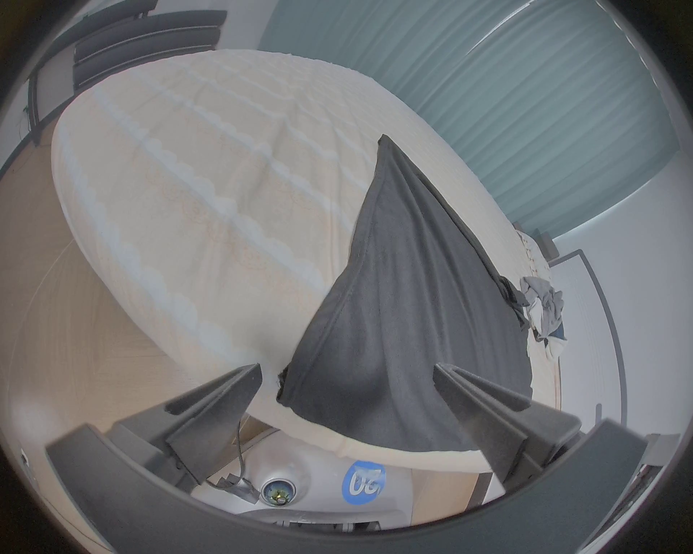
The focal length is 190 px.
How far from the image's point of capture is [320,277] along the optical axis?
0.147 m

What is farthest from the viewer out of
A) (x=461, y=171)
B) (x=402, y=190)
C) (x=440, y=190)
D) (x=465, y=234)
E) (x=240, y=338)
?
(x=461, y=171)

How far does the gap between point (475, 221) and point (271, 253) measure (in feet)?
1.774

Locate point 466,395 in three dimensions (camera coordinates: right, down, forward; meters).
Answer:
(0.050, 0.049, 0.060)

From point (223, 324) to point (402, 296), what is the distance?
153mm

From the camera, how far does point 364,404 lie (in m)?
0.123

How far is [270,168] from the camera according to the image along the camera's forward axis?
16.0cm

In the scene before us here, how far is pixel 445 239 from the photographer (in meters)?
0.261

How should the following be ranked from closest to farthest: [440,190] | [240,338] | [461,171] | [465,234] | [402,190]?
[240,338] → [402,190] → [465,234] → [440,190] → [461,171]

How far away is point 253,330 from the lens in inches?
4.34

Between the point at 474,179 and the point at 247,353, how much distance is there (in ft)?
3.973

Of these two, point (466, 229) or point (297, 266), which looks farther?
point (466, 229)

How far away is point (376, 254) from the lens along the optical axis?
181 millimetres

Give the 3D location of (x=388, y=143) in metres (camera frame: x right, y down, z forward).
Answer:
(0.078, -0.241, 0.290)

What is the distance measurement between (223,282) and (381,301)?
0.410ft

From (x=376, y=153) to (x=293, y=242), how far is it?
24.6cm

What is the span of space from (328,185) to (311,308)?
134 millimetres

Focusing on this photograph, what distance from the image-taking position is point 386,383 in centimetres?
13.6

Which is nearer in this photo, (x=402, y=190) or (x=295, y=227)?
(x=295, y=227)

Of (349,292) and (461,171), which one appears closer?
(349,292)

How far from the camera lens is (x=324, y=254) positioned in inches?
6.18

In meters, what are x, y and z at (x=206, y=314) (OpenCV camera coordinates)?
(-0.087, 0.024, 0.100)

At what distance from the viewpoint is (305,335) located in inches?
4.83
